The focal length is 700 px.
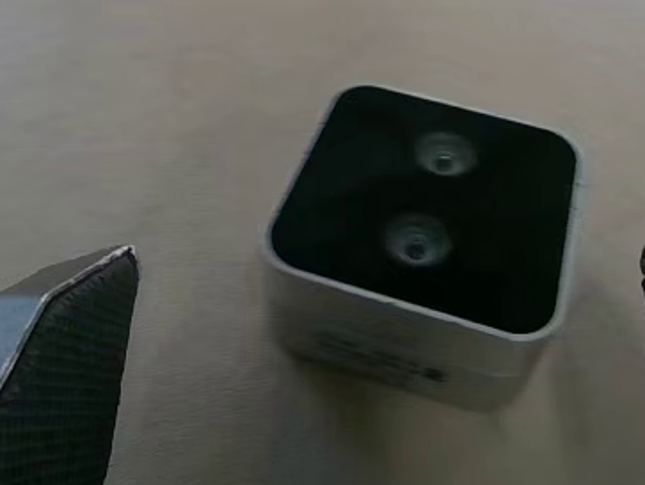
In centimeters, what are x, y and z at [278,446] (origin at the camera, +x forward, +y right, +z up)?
(10.4, -0.6, -3.0)

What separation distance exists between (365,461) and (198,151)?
0.065 m

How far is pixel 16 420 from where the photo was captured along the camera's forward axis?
6.5 centimetres

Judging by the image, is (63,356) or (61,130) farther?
(61,130)

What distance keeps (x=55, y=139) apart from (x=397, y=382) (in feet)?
0.264

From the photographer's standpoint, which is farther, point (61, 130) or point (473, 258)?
point (61, 130)

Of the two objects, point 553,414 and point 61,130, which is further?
point 61,130

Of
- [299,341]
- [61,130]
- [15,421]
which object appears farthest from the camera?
[61,130]

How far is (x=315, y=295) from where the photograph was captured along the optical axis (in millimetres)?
96

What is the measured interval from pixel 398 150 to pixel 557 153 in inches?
0.99

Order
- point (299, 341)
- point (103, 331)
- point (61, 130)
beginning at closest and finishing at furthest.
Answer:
point (103, 331) → point (299, 341) → point (61, 130)

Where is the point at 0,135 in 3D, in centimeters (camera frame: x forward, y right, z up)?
(13.6, -6.3, 2.1)

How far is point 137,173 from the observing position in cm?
13.1

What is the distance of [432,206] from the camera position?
10.4 centimetres

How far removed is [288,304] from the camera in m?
0.100

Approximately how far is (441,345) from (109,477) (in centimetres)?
5.0

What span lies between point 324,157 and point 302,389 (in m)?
0.036

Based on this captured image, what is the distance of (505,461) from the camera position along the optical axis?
10.4 cm

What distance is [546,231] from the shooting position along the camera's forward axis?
10.2cm

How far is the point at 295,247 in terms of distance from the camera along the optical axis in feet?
0.319

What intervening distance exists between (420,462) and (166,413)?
3.8 centimetres

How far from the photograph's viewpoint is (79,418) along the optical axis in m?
0.079

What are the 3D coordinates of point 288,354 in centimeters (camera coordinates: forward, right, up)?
(11.3, -0.5, -1.8)
